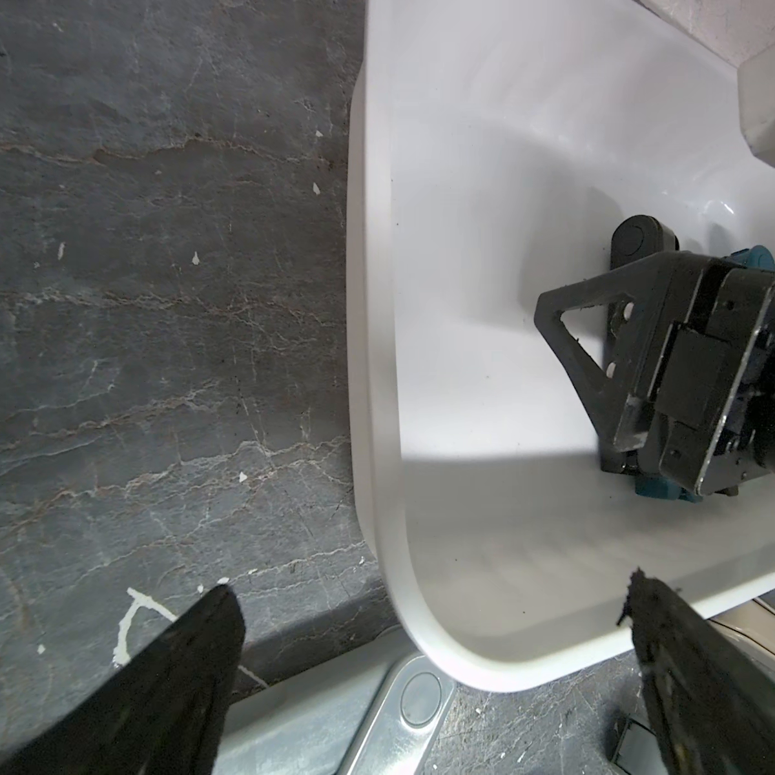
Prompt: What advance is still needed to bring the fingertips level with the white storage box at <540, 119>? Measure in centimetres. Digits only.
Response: 21.3

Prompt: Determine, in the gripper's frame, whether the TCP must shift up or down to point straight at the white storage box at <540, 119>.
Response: up

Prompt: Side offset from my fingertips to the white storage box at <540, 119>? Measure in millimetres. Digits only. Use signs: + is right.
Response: +57

